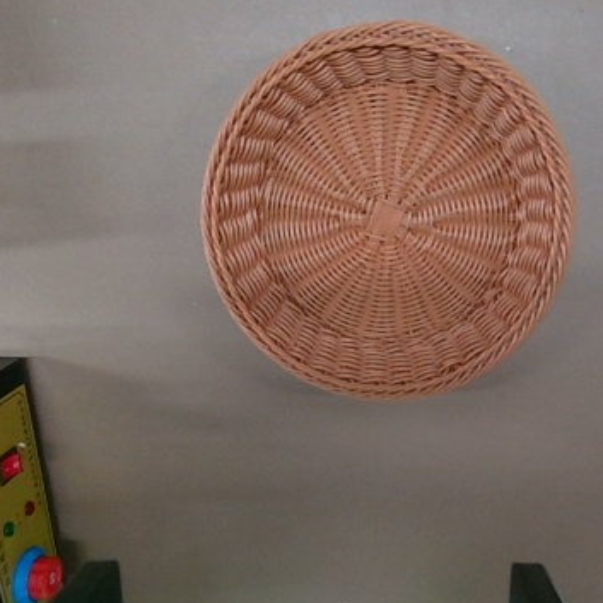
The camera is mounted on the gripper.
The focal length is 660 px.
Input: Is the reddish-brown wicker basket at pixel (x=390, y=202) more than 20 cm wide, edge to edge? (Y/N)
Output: Y
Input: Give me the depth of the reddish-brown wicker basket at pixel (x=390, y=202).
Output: ~554 mm
